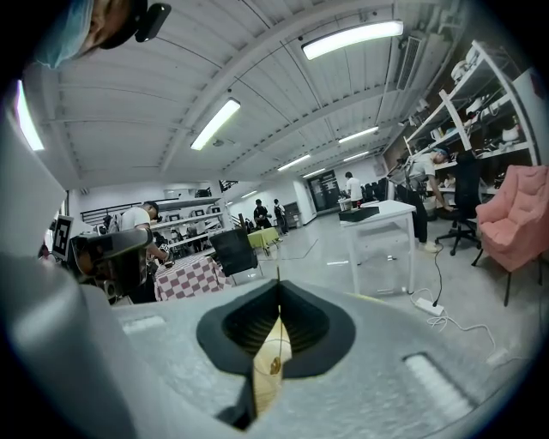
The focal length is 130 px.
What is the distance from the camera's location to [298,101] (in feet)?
6.834

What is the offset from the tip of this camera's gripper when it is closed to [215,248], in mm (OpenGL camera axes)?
(-815, -370, -1535)

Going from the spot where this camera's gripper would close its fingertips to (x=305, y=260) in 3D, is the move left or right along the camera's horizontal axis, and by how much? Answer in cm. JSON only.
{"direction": "right", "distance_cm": 60.4}

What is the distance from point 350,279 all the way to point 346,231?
0.893 meters

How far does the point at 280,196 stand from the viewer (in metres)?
5.293

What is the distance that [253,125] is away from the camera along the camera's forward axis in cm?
254.2

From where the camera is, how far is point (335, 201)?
5288 mm

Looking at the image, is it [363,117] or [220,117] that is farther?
[363,117]

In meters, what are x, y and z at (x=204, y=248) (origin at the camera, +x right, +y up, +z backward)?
(-2.344, -1.017, -3.866)

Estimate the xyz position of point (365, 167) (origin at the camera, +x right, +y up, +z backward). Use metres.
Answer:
(3.772, 2.091, -4.642)

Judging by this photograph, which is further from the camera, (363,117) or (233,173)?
(233,173)

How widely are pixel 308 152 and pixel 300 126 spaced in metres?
2.267

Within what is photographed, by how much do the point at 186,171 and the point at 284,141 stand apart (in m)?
3.110

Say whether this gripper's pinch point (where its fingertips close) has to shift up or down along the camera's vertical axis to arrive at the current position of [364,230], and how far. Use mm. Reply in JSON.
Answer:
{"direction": "down", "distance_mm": 89}

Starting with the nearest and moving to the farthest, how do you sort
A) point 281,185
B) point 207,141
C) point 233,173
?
point 207,141 → point 233,173 → point 281,185

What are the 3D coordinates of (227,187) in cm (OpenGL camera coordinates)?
(-212.7, 130.8, -540.6)

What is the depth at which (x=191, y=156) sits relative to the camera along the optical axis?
2857 millimetres

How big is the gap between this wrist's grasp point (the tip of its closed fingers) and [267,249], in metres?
4.121

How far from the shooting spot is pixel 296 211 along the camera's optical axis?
17.512 feet

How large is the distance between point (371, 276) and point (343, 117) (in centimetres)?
393.2

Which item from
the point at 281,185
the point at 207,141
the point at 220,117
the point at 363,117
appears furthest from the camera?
the point at 281,185

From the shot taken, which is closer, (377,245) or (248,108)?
(377,245)

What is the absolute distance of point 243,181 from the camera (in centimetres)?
495.7

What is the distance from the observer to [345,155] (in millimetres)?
4811

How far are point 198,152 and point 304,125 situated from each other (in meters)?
2.699

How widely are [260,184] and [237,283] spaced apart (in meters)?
4.135

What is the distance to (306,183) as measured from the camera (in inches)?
218.80
